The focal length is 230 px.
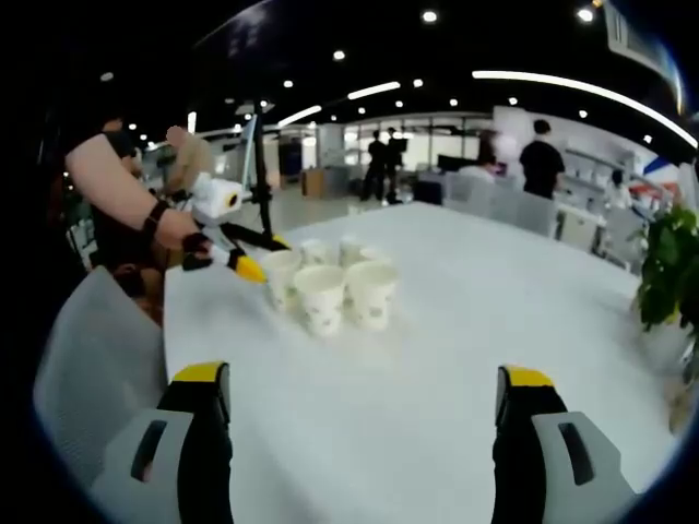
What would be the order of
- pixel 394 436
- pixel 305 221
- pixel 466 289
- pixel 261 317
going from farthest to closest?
pixel 305 221 → pixel 466 289 → pixel 261 317 → pixel 394 436

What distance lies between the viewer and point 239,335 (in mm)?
315

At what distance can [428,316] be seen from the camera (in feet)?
1.202

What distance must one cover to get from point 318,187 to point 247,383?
5.255 metres

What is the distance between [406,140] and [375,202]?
1523mm

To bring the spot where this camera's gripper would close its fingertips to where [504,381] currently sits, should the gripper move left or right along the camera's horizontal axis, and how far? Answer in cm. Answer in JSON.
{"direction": "right", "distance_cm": 5.6}

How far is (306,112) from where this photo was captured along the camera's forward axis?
4880mm

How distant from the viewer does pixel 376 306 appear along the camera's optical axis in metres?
0.317

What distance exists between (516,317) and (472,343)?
0.126 meters

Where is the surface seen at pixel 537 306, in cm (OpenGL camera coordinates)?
(36.4, -8.4, -36.8)

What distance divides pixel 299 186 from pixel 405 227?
5280mm

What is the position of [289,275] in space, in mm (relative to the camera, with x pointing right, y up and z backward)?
(-111, -17, -353)

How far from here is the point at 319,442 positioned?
0.179 metres

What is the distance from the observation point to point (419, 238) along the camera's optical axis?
706 millimetres

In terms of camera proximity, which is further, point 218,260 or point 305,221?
point 305,221

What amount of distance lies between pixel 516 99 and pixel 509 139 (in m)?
1.949

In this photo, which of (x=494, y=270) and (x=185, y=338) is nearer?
(x=185, y=338)

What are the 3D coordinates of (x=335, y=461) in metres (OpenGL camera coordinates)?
(-0.024, -0.187, -0.160)

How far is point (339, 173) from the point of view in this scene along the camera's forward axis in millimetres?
5028

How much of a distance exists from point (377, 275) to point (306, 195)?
5.245 meters

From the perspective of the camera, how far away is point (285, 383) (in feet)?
0.806

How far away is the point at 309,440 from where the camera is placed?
18.0cm

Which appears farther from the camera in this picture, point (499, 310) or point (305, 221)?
point (305, 221)

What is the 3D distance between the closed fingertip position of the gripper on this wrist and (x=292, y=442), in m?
0.155

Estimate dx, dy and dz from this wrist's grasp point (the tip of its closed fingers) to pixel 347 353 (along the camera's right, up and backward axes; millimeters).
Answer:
(-29, -64, -169)

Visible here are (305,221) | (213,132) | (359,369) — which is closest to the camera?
(359,369)

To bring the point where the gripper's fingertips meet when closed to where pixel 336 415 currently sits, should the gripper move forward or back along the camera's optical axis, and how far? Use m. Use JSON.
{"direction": "forward", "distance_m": 0.083}
